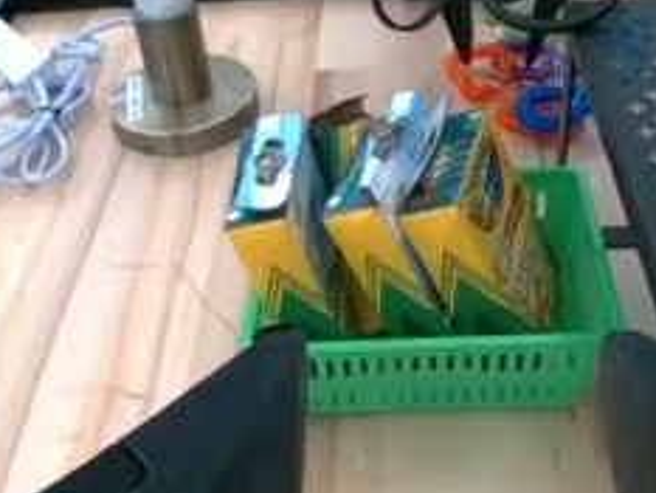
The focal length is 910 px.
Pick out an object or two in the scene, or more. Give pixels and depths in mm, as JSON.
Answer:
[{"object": "green bin", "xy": [437, 325], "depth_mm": 388}]

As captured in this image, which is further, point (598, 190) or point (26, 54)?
point (26, 54)

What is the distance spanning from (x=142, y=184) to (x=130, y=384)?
0.16 metres

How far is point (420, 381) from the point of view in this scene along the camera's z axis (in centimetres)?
38.5

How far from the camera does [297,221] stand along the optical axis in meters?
0.36

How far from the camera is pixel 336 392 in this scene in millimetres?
393

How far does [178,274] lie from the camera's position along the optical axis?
1.609 ft

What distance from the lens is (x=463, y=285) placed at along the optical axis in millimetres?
378

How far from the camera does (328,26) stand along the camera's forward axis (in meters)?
0.68

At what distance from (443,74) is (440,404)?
287 mm

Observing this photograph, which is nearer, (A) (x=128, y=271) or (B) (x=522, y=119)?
(A) (x=128, y=271)

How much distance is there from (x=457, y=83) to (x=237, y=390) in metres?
0.53

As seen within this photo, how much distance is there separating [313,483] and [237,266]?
14.4 cm

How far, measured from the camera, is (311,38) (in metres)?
0.67

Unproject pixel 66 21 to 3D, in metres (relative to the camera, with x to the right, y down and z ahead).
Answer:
(-0.203, -0.176, 0.717)

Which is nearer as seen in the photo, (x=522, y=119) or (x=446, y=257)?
(x=446, y=257)

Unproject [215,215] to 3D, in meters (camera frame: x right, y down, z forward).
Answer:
(-0.063, -0.018, 0.525)

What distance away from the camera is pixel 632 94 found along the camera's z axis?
33.5cm
